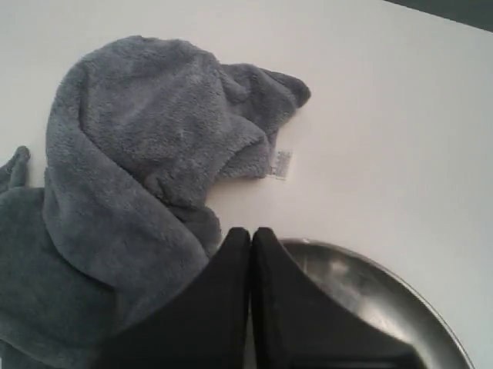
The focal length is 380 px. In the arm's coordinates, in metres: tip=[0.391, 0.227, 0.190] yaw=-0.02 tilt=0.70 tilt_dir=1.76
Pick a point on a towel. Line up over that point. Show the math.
Towel: pixel (132, 168)
Going straight down, the gripper lands at: (283, 289)
Offset right in the image ~ -0.110 m
Offset up in the image ~ 0.085 m
Image right, in the arm's axes = (cos(yaw), sin(yaw)) = (cos(-0.02), sin(-0.02)) = (1.000, -0.020)
Image up, in the arm's axes = (-sin(yaw), cos(yaw)) = (0.020, 1.000)
Move = offset right * image right + offset up * image up = -0.110 * (1.000, -0.020) + 0.085 * (0.020, 1.000) = (-0.108, 0.087) m
Target = tip + move = (0.391, 0.227) + (-0.108, 0.087) = (0.283, 0.314) m
Distance to move = sqrt((-0.108)**2 + 0.087**2) = 0.139 m
Lined up before moving (within 0.02 m)? 0.139 >= 0.02, so no
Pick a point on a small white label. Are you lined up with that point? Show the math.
Small white label: pixel (280, 164)
Going straight down, the gripper lands at: (283, 289)
Offset right in the image ~ -0.001 m
Offset up in the image ~ 0.109 m
Image right, in the arm's axes = (cos(yaw), sin(yaw)) = (cos(-0.02), sin(-0.02)) = (1.000, -0.020)
Image up, in the arm's axes = (-sin(yaw), cos(yaw)) = (0.020, 1.000)
Move = offset right * image right + offset up * image up = -0.001 * (1.000, -0.020) + 0.109 * (0.020, 1.000) = (0.001, 0.109) m
Target = tip + move = (0.391, 0.227) + (0.001, 0.109) = (0.392, 0.336) m
Distance to move = sqrt(0.001**2 + 0.109**2) = 0.109 m
Lined up (within 0.02 m)? 0.109 >= 0.02, so no
